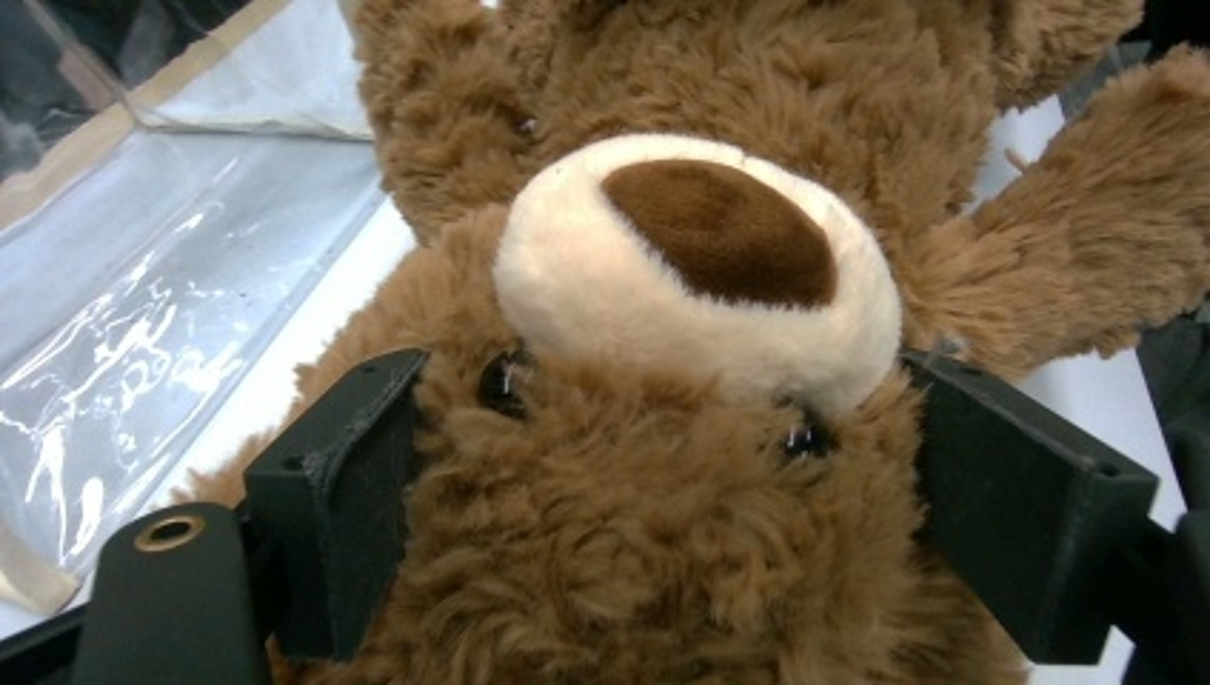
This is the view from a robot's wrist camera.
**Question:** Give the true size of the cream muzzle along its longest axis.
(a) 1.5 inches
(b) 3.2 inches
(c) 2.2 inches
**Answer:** (c)

